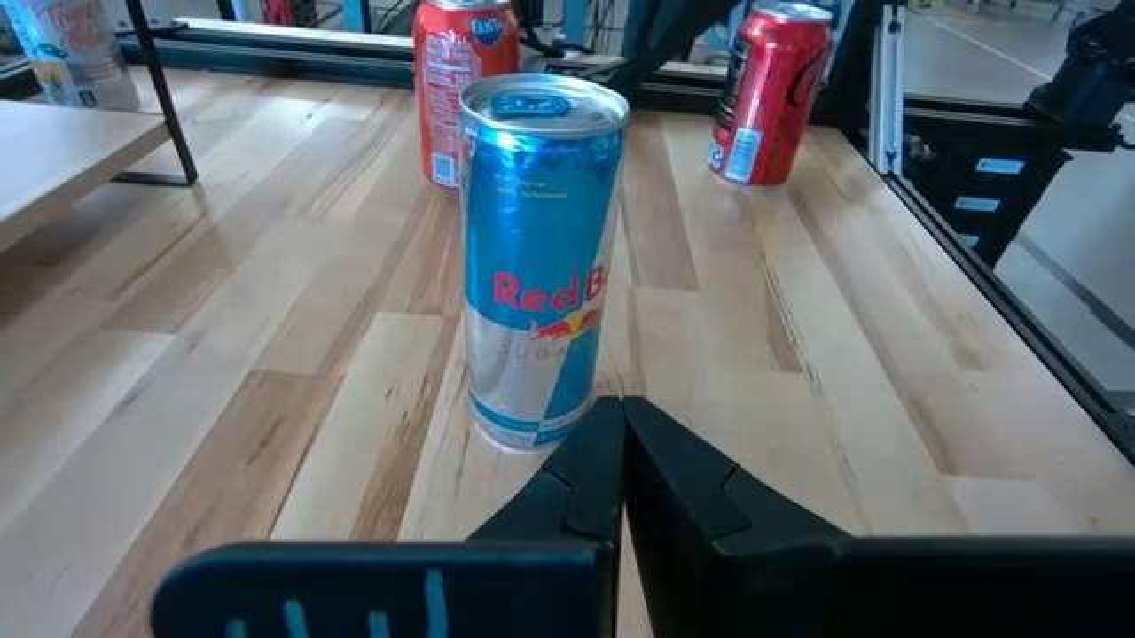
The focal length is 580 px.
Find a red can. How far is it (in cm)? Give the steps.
Position in the image: (782, 45)
Opposite edges: (726, 82), (812, 103)
Apparent size = √((812 - 726)² + (103 - 82)²) = 89 px
True size ≈ 6.3 cm
Depth = focal length · true size / apparent size = 580 · 6.3 / 89 = 41.1 cm
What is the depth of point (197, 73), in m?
0.56
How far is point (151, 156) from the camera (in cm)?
41.3
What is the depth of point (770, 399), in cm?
27.4
